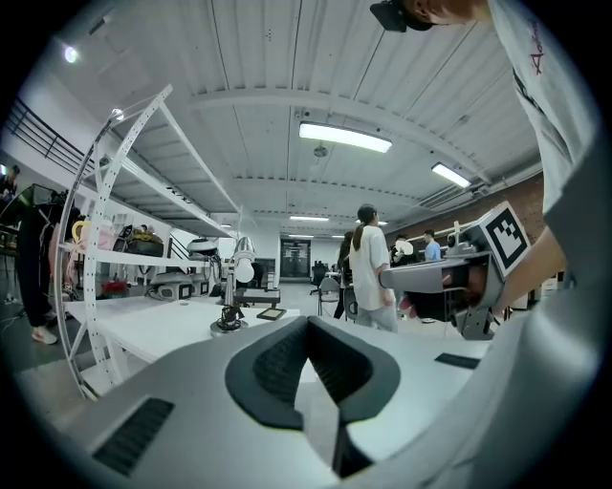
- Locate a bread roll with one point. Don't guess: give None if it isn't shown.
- None
- Where in the image can you see a desk lamp? Don't guess: give None if it isn't shown.
- (231, 298)
- Distance of the spot at pixel (192, 194) from the lens? [feet] Roughly is fine.
- 5 ft
- Work out how far the spot at pixel (304, 157) is from the camera's viewpoint. [feet] Roughly is fine.
- 8 ft
